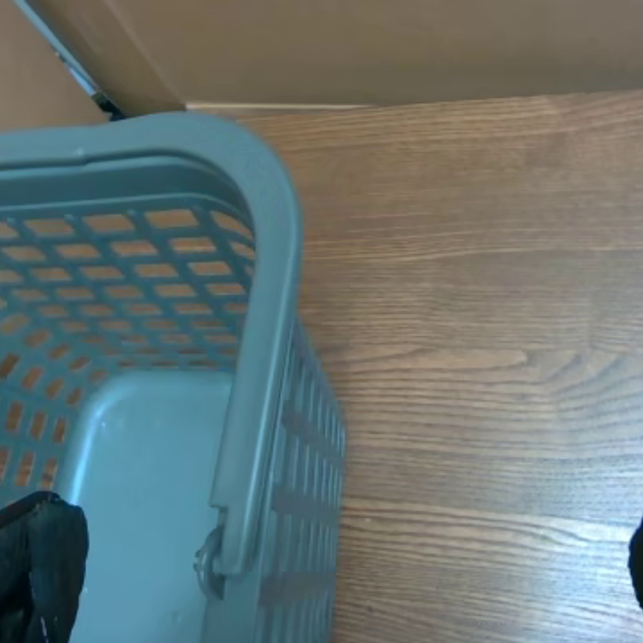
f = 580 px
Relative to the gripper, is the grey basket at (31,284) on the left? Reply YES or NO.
YES

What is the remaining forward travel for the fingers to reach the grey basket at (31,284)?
263 mm

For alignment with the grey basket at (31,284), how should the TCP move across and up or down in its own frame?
200 mm left, then 65 mm down

